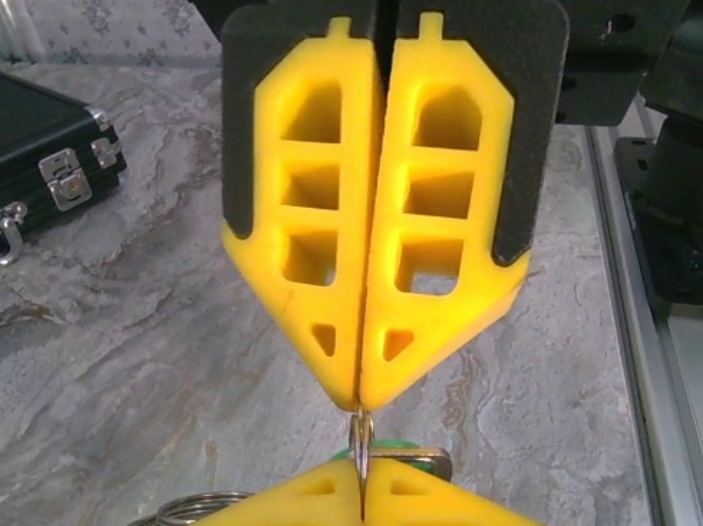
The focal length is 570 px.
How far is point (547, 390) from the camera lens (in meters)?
0.29

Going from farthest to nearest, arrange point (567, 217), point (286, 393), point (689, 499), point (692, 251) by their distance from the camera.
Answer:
point (567, 217), point (692, 251), point (286, 393), point (689, 499)

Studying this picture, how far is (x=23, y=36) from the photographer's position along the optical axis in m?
0.77

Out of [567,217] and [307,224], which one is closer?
[307,224]

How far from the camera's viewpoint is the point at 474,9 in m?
0.09

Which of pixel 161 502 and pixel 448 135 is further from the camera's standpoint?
pixel 161 502

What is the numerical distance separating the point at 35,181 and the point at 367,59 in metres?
0.37

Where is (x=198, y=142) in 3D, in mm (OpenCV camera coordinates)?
(-138, -109, 512)

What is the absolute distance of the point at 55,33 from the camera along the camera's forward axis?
30.34 inches

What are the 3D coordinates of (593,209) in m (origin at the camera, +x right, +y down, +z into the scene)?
(0.173, -0.038, 0.404)

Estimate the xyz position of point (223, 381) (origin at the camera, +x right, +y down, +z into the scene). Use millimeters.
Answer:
(-69, 64, 302)

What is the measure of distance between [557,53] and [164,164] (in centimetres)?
45.0

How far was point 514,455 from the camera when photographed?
0.852 feet

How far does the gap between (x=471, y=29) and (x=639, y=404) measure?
0.26 metres

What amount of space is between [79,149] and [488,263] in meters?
0.39

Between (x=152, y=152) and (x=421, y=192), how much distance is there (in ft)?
1.50

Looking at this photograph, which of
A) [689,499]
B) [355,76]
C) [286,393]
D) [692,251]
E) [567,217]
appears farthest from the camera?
[567,217]

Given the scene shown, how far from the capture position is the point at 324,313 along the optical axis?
96mm

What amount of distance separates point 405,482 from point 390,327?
0.98 inches

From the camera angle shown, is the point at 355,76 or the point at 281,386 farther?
the point at 281,386

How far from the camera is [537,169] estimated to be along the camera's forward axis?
0.09 meters

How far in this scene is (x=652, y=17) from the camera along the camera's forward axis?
0.11 metres

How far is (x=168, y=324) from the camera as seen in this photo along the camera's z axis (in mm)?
337
